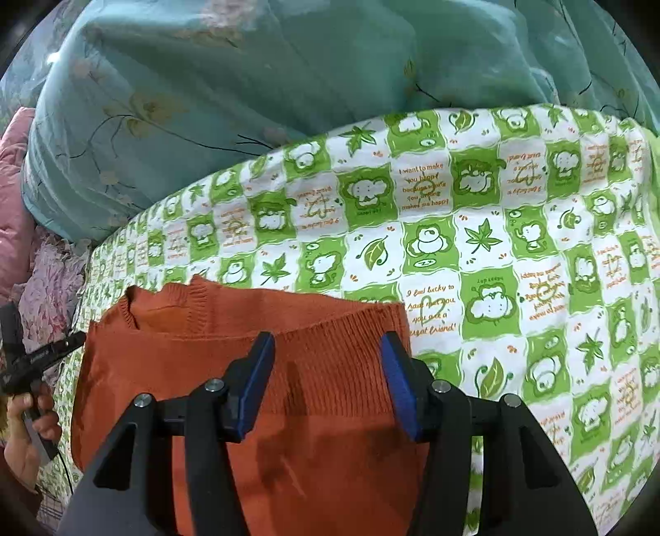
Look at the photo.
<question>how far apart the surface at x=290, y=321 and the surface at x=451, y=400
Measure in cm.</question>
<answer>Roughly 12 centimeters.</answer>
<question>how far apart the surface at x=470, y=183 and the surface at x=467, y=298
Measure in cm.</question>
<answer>Roughly 8 centimeters.</answer>
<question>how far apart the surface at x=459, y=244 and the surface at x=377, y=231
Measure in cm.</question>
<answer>Roughly 6 centimeters.</answer>
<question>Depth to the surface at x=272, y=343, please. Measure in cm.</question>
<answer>Roughly 11 centimeters.</answer>
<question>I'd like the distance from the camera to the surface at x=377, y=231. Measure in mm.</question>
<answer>Roughly 191 millimeters.</answer>
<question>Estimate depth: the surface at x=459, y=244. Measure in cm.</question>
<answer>Roughly 16 centimeters.</answer>
